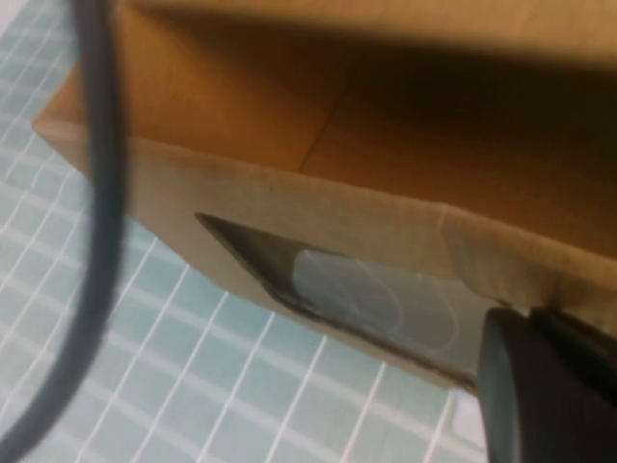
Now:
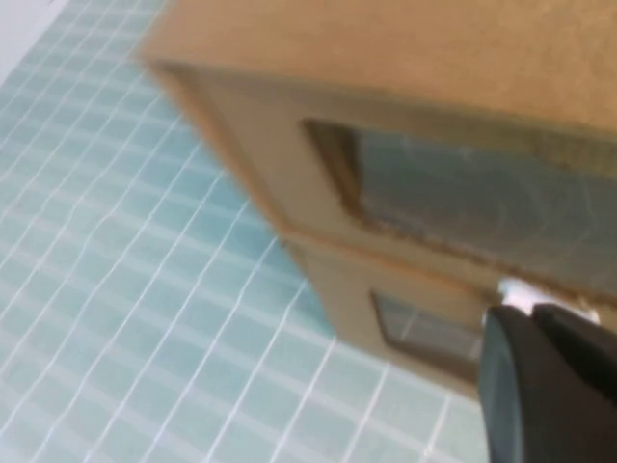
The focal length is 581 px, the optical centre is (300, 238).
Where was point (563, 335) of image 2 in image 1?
on the gripper
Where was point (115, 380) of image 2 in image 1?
[109, 364]
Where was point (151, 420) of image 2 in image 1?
[148, 404]
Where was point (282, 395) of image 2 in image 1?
[282, 375]
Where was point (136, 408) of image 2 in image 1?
[132, 392]
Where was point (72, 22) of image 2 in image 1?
out of view
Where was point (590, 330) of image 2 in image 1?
on the gripper
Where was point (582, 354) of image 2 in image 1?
on the gripper
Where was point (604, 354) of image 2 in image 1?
on the gripper
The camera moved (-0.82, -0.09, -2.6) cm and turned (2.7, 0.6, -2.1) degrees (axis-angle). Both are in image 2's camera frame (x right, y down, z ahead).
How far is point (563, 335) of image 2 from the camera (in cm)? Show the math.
Same point in image 1: it moves with the camera, so can't triangulate
Depth by eye ≈ 9.2 cm
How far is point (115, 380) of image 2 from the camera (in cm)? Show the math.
Same point in image 1: (109, 364)
Lens distortion: small
Without the rotation = (109, 364) rotated by (-2.7, -0.6, 2.1) degrees = (95, 386)
Disparity in x = 95 − 115 = -20 px
Pixels from centre = 95 − 300 = -205 px
Depth = (focal length × move right − pixels from centre × move ahead) / disparity = (581 × (-0.82) − (-205) × (-2.6)) / (-20) = (-476.42 − 533) / (-20) = -1009.42 / (-20) = 50.5 cm
